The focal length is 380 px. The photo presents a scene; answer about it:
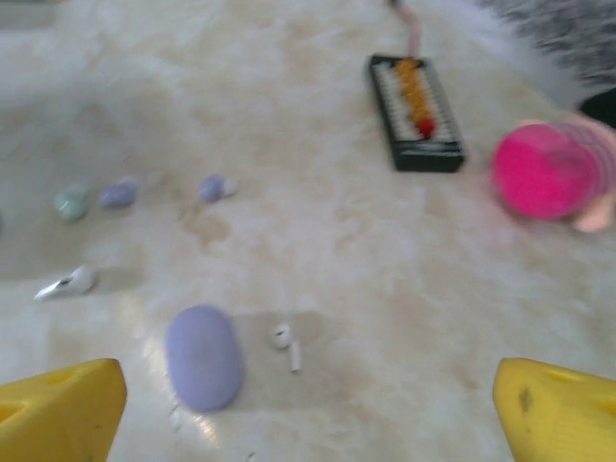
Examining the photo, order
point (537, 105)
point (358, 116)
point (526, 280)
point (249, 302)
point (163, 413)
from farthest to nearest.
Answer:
1. point (537, 105)
2. point (358, 116)
3. point (526, 280)
4. point (249, 302)
5. point (163, 413)

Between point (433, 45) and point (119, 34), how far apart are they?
1.155 ft

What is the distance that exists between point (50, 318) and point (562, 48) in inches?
21.45

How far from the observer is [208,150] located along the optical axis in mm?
318

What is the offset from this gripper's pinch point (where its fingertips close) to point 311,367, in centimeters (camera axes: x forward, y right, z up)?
(15.2, 0.1, -5.1)

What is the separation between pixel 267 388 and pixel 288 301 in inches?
2.31

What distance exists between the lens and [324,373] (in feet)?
0.804

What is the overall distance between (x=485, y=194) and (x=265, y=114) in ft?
0.716

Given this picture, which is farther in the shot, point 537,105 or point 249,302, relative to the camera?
point 537,105

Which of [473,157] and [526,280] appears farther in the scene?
[473,157]

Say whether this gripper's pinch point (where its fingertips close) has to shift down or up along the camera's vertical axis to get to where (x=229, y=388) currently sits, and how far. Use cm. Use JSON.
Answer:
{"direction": "down", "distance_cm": 5.3}

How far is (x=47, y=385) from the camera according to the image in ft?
0.248

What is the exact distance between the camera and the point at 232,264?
0.890 ft

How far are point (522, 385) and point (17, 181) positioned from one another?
0.328m

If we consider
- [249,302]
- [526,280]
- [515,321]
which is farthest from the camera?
[526,280]

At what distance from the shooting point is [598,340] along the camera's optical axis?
0.970 ft

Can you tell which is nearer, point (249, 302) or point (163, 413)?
point (163, 413)

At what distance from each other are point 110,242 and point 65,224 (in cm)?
3.4

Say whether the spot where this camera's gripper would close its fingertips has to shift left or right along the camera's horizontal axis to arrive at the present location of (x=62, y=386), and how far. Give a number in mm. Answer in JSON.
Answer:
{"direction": "left", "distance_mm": 50}

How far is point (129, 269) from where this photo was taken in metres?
0.256

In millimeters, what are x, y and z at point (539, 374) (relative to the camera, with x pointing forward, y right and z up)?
(79, 49, -29)

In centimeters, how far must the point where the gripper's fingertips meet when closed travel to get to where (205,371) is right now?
14.7

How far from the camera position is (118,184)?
0.273 meters

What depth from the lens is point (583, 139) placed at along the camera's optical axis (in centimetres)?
31.0

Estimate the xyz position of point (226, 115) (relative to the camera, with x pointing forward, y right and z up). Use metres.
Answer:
(0.341, -0.074, 0.108)

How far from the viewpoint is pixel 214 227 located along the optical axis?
28.3cm

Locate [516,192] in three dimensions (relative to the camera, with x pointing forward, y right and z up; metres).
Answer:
(0.323, 0.179, 0.037)
